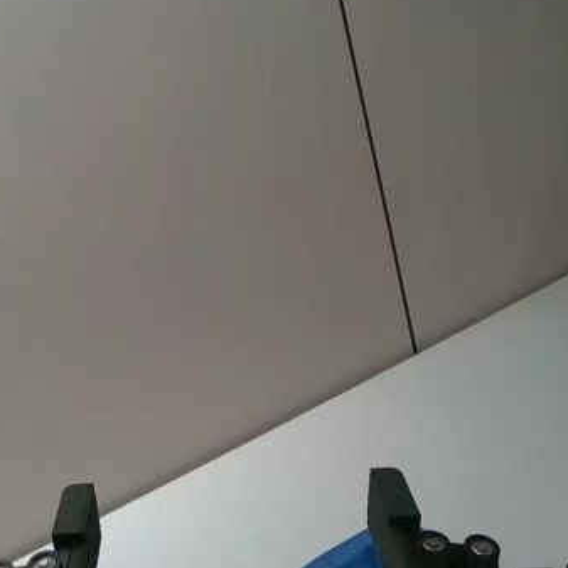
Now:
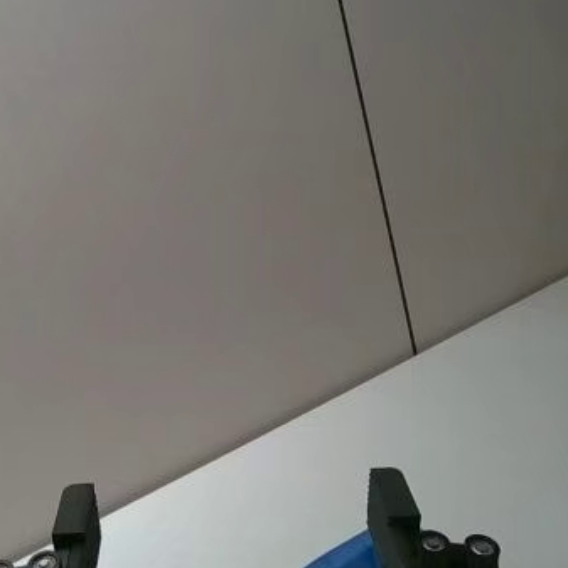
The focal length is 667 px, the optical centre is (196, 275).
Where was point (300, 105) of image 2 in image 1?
[300, 103]
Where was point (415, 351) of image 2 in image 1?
[415, 350]
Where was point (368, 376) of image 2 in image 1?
[368, 375]
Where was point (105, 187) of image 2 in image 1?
[104, 186]
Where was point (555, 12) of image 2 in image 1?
[555, 11]
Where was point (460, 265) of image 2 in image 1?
[461, 264]
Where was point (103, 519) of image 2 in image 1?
[103, 519]
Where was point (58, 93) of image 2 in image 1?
[57, 91]
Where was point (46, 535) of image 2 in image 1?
[46, 534]
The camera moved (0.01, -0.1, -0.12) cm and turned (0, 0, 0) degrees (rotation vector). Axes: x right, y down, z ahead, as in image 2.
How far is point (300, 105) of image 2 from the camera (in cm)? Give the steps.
Same point in image 1: (300, 103)
Lens distortion: small
Without the rotation = (300, 103) rotated by (0, 0, 0) degrees = (300, 103)
Shift in y = 103 - 105 = -2 px, too small to triangulate
Estimated depth: about 57.7 cm
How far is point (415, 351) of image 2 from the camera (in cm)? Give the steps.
Same point in image 1: (415, 350)
Lens distortion: small
Without the rotation = (415, 350) rotated by (0, 0, 0) degrees = (415, 350)
Shift in y = 350 - 351 = -1 px, too small to triangulate
Estimated depth: about 67.4 cm
